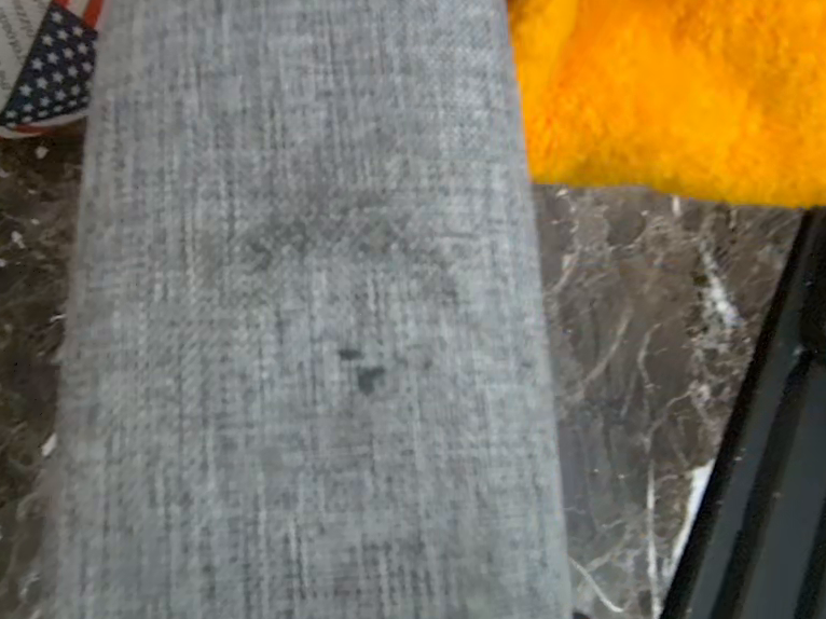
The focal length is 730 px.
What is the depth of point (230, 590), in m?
0.07
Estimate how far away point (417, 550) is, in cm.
7.5
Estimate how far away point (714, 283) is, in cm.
27.6
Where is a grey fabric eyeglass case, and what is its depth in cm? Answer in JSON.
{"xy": [302, 326], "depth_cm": 8.1}
